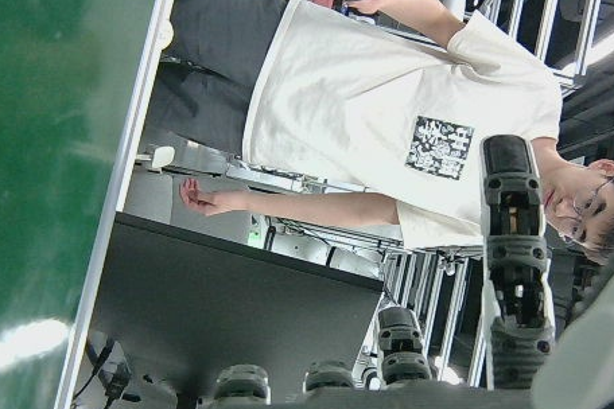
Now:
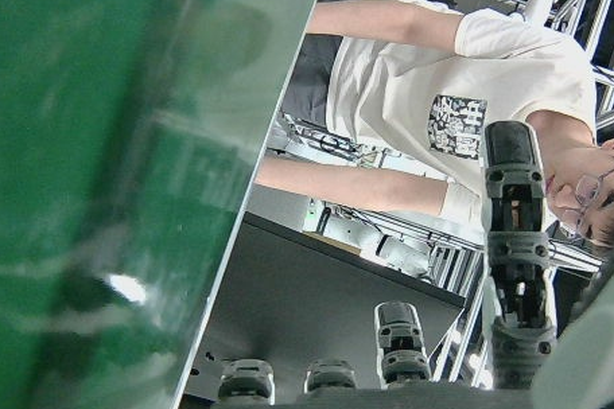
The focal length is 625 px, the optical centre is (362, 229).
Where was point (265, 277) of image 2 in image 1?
[189, 288]
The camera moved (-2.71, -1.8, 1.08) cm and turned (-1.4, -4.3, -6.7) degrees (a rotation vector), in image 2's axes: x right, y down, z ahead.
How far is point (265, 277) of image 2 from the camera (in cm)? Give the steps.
Match in image 1: (189, 288)
Lens distortion: small
Corrected for the turn = (189, 288) rotated by (1.4, 4.3, 6.7) degrees = (234, 254)
Shift in x = 234 - 265 = -31 px
Pixels from centre = 234 - 362 = -128 px
Depth = (focal length × move right - pixels from centre × move ahead) / shift = (625 × (-2.71) - (-128) × 1.08) / (-31) = (-1693.75 - (-138.24)) / (-31) = -1555.51 / (-31) = 50.2 cm
